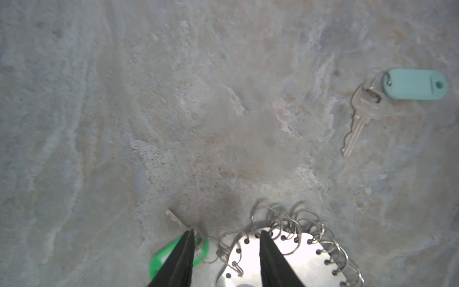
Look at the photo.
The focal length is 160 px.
Suppose someone pokes the bright green key tag at column 407, row 84 so it slides right in the picture; does it go toward the centre or away from the centre of the frame?
=> away from the centre
Which answer, left or right, is the true side of the gripper where the bright green key tag at column 407, row 84 sits in the camera view?
=> right
In a vertically flipped version of this photo, is the silver key at column 367, row 104 on the right or left?
=> right
